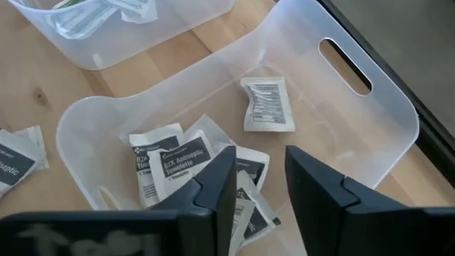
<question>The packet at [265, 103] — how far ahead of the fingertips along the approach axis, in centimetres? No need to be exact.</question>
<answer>13 centimetres</answer>
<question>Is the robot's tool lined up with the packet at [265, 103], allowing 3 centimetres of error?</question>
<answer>yes</answer>
